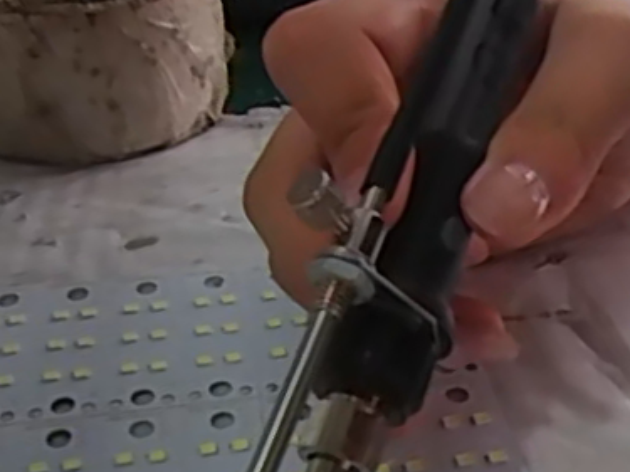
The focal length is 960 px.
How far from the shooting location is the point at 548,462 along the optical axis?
0.606 ft

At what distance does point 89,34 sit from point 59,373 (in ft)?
0.336

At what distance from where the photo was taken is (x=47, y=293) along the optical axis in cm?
22.9

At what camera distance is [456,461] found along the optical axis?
184 mm

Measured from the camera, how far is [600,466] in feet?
0.603

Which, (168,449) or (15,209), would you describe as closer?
(168,449)

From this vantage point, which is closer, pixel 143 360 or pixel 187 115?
pixel 143 360

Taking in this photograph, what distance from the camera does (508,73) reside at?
187mm

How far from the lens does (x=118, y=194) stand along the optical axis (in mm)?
269

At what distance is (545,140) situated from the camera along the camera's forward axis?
0.173 meters

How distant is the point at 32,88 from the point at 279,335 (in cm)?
11.0

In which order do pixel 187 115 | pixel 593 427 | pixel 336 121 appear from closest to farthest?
pixel 336 121, pixel 593 427, pixel 187 115

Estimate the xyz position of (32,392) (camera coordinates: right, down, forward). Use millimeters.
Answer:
(-59, 33, 202)

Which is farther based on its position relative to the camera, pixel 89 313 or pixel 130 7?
pixel 130 7

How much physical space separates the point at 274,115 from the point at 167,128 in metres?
0.035

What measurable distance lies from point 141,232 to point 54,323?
3.9cm

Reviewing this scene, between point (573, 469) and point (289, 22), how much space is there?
0.100 metres

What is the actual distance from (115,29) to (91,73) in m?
0.014

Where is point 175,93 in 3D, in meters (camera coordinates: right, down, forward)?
(-0.042, -0.043, 0.287)

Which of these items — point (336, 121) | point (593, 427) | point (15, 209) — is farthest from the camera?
point (15, 209)

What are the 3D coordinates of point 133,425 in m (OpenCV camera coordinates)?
(-0.036, 0.038, 0.194)

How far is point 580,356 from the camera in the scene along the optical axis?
0.209 meters

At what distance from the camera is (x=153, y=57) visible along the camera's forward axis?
27.6cm
